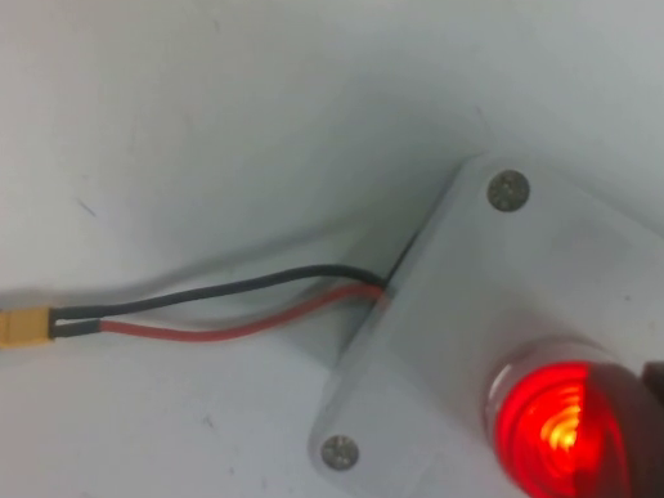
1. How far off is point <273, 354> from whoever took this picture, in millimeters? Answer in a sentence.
In camera coordinates, point <273, 354> has a depth of 218 mm.
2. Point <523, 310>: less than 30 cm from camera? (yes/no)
yes
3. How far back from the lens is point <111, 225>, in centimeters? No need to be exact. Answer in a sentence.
The range from the camera to point <111, 225> is 22 cm.
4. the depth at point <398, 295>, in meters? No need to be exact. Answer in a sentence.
Looking through the camera, point <398, 295> is about 0.15 m away.
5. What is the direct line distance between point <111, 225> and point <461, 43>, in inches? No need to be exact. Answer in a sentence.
The distance of point <111, 225> from point <461, 43> is about 4 in.
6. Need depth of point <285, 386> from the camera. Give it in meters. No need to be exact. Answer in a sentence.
Point <285, 386> is at a depth of 0.22 m.
